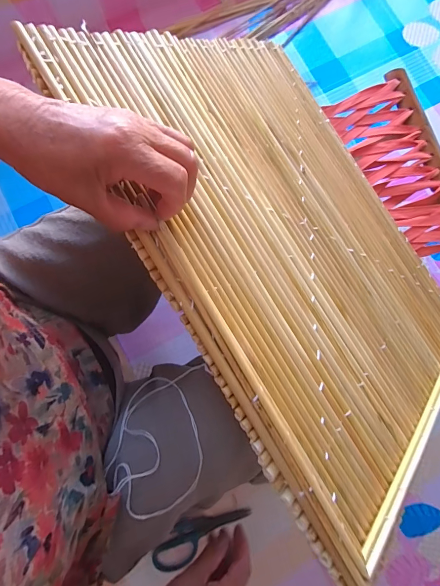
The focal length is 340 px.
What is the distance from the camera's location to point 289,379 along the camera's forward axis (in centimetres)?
27.7

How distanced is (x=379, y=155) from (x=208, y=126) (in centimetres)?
27.8

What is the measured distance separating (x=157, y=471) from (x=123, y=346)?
0.361m

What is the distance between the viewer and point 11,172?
72.4cm

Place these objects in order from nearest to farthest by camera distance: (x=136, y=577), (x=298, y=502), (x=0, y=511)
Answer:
(x=0, y=511) < (x=298, y=502) < (x=136, y=577)

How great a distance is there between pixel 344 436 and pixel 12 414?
250 millimetres

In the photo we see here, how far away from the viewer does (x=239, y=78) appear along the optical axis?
367 millimetres

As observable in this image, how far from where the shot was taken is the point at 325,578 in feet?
2.146

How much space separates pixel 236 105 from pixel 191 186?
182 mm

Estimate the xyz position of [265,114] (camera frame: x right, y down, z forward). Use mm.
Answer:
(53, -210, 371)

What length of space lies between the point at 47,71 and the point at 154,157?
13.7 cm

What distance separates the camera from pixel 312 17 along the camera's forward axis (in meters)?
0.717

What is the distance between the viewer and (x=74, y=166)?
0.628 feet

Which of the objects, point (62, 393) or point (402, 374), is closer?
point (62, 393)

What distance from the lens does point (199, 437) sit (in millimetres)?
319

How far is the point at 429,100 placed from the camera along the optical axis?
0.702 m

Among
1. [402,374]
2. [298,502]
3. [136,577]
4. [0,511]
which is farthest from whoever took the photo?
[136,577]

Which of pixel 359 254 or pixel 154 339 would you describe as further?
pixel 154 339

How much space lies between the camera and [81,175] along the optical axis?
195 mm

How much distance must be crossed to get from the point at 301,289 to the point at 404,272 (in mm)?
184

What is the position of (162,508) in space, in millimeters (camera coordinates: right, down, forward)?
(-51, 192, 331)

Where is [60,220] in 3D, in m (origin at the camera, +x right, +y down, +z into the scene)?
(-0.159, -0.075, 0.337)

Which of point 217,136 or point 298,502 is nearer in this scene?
point 298,502
